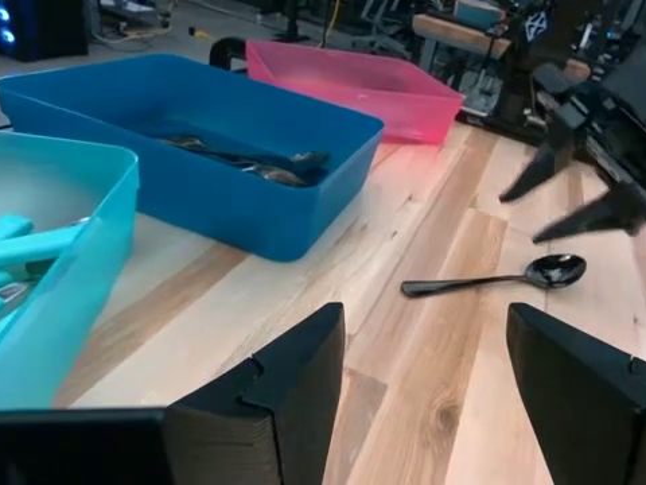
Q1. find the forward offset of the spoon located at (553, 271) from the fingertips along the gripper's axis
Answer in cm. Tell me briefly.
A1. About 24.3 cm along the axis.

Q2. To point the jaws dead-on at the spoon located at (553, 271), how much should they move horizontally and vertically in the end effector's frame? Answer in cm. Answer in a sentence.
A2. It's 13.1 cm right and 9.0 cm down in the gripper's frame.

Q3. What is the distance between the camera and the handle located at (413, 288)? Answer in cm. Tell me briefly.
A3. I'd estimate 32.2 cm.

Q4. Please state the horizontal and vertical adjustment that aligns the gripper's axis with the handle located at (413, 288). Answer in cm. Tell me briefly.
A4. Shift 0.9 cm right and 8.4 cm down.

